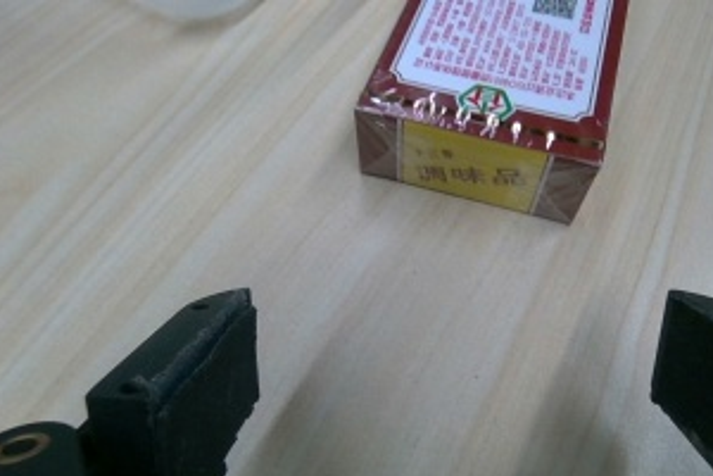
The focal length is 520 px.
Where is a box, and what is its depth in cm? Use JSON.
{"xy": [483, 110], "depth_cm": 12.2}
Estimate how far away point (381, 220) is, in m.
0.136
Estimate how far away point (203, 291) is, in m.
0.126
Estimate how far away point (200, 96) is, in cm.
15.6
